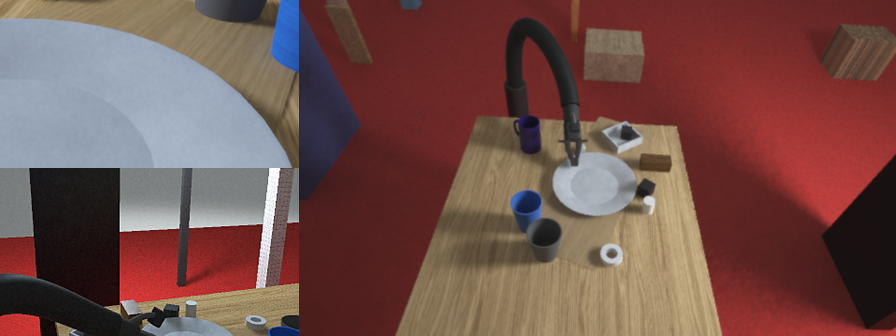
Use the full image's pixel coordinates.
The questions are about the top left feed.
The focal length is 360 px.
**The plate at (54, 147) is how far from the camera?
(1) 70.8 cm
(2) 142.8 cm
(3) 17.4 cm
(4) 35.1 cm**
3

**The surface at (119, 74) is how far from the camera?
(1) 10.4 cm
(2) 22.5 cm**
2

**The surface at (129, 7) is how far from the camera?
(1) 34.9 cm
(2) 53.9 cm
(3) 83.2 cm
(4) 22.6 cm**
1

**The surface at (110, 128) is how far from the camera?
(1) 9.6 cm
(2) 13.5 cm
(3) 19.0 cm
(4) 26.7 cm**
3

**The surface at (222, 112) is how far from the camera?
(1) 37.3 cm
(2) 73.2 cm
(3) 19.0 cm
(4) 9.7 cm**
3

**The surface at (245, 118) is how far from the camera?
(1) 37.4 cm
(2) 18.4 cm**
2

